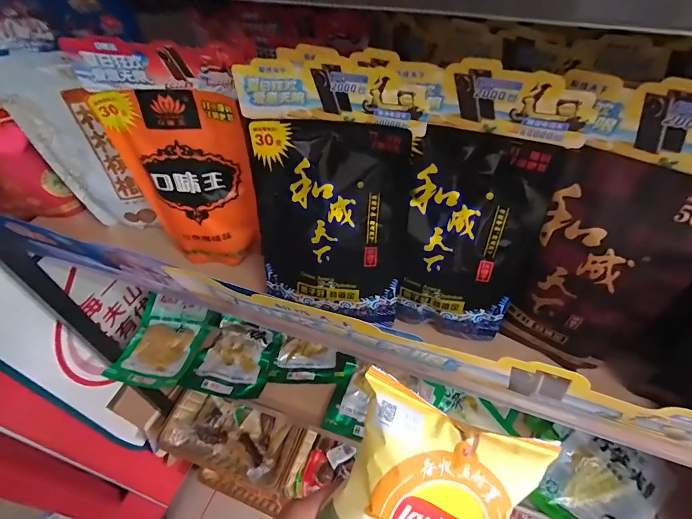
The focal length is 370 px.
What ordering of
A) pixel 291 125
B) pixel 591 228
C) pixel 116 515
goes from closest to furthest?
pixel 591 228, pixel 291 125, pixel 116 515

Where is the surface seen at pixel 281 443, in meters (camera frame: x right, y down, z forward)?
(-0.163, 0.469, 0.947)

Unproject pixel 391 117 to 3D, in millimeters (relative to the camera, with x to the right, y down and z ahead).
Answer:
(36, -112, 293)

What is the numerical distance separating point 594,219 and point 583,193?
0.072ft

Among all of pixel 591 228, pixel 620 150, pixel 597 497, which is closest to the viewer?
pixel 620 150

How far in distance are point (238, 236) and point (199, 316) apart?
42.7cm

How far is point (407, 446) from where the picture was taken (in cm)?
27.5

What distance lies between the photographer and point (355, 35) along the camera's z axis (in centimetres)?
34.4

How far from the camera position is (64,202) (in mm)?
537

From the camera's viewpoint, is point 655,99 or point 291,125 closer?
point 655,99

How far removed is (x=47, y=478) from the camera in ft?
2.92

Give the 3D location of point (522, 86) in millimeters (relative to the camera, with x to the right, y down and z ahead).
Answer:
(116, -114, 244)

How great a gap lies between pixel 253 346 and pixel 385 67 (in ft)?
2.01

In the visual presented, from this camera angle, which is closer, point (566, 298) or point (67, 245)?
point (566, 298)

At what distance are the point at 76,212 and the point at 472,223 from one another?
555mm

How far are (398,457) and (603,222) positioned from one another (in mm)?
231

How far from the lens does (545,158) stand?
0.889ft

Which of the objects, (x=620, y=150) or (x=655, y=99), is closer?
(x=655, y=99)

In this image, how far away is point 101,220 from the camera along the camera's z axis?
1.700ft

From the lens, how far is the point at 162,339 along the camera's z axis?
757 mm

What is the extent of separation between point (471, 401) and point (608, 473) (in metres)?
0.23

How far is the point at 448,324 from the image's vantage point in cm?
38.5

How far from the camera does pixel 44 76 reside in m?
0.38
